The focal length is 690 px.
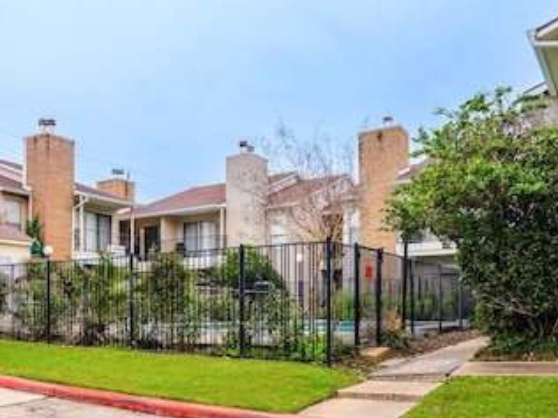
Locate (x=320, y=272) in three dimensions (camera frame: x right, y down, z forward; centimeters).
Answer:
(82, 131, 1467)

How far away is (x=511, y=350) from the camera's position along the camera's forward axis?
11.5m

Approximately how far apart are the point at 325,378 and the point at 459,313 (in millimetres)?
11474

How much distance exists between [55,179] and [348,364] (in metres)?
21.5

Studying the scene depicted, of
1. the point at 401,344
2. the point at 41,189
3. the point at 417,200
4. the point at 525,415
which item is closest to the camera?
the point at 525,415

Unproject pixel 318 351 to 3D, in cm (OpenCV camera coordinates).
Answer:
(62, 234, 1159)

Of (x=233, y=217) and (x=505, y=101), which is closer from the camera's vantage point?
(x=505, y=101)

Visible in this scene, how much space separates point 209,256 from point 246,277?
1857mm

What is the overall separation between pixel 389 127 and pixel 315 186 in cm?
445

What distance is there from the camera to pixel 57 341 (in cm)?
1507

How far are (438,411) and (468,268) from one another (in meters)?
4.57

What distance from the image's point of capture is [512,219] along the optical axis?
1167cm

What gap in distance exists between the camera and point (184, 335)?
1306 cm

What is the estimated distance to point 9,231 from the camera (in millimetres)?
20854

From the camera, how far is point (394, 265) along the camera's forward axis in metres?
17.9

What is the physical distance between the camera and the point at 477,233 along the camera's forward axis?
1168cm

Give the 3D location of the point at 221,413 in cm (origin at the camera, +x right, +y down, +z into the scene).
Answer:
(-67, 235, 798)

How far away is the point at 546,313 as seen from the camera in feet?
38.2

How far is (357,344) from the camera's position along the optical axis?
12672mm

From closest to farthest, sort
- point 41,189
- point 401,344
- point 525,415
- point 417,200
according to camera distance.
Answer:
point 525,415 < point 417,200 < point 401,344 < point 41,189

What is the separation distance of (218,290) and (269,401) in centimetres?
463

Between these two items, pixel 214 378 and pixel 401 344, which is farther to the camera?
pixel 401 344

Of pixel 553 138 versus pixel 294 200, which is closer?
pixel 553 138
